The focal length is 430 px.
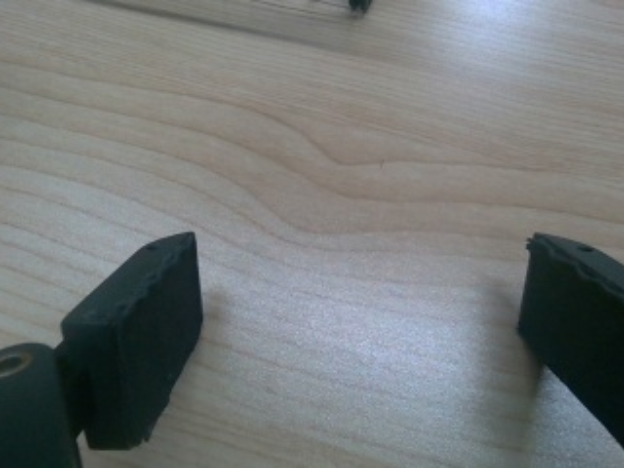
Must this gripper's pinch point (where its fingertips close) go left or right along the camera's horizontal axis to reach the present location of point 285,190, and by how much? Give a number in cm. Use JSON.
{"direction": "left", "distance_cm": 2.0}

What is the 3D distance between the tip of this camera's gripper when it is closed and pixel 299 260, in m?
0.02

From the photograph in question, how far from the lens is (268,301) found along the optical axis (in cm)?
10.7

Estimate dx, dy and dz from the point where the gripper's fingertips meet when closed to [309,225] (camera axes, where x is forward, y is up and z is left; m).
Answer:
(0.006, 0.009, 0.013)

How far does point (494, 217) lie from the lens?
11.7cm

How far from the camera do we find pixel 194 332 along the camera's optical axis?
0.318 ft

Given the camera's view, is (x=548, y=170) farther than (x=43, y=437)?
Yes

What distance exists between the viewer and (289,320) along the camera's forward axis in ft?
0.34

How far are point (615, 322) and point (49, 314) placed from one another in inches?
4.74

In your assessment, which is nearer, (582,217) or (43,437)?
(43,437)

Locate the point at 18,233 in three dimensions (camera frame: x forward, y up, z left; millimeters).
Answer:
(118, 0, 81)

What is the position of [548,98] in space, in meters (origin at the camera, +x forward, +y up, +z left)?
(0.138, 0.045, -0.079)

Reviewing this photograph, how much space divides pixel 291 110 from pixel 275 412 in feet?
0.30

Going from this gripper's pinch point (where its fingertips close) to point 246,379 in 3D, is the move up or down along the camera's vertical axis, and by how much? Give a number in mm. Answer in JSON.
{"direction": "down", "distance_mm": 27}

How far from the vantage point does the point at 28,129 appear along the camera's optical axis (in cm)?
13.6

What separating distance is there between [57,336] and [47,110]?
0.257ft

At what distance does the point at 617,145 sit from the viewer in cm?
12.8

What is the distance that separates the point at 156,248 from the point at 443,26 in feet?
0.44

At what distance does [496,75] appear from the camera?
0.471 ft

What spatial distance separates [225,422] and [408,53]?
0.429ft

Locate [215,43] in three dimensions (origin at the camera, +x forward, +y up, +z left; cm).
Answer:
(15.4, 6.9, 3.5)

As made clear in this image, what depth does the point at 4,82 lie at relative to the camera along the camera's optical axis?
147 millimetres

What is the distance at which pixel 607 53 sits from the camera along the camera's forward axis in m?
0.15

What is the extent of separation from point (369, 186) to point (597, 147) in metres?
0.07

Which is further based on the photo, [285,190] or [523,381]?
[285,190]

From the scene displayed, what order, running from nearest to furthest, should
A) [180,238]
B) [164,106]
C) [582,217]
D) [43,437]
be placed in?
1. [43,437]
2. [180,238]
3. [582,217]
4. [164,106]

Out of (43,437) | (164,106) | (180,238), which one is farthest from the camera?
(164,106)
